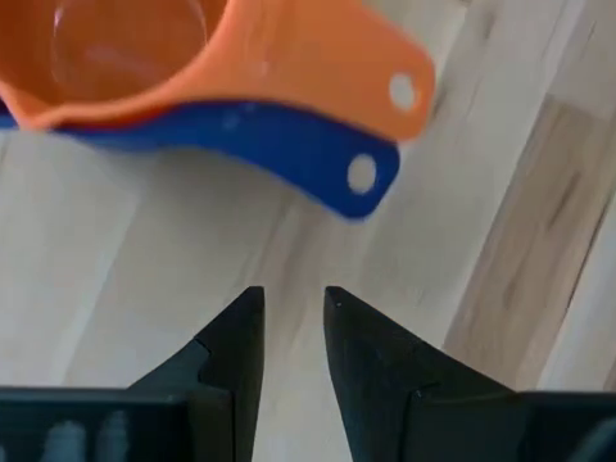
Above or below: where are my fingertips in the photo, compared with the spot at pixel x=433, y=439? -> above
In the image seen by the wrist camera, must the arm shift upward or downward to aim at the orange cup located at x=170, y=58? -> up
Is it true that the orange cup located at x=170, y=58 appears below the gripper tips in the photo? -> no
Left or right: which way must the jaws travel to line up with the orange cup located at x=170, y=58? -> left
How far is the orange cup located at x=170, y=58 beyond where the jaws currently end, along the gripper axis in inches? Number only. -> 3.0
